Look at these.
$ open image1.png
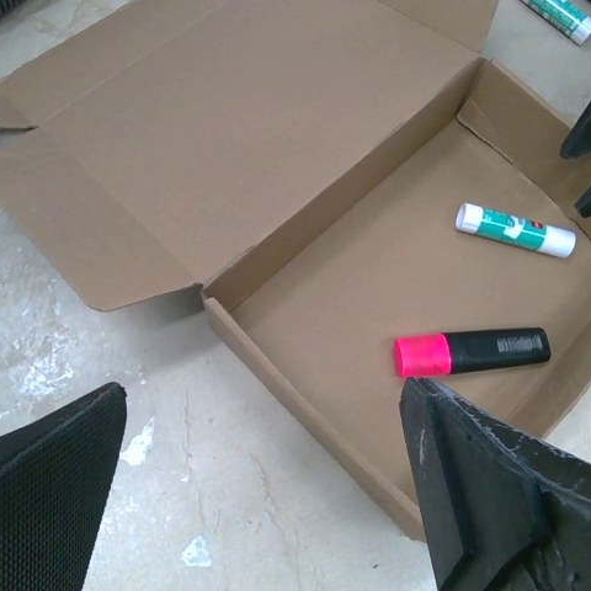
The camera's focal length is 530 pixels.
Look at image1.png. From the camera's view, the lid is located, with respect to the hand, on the left.
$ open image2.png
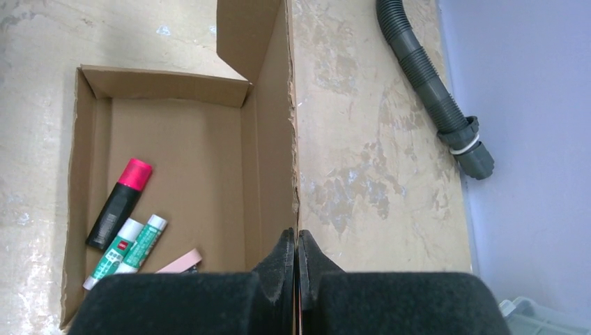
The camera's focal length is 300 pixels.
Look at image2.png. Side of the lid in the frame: left.
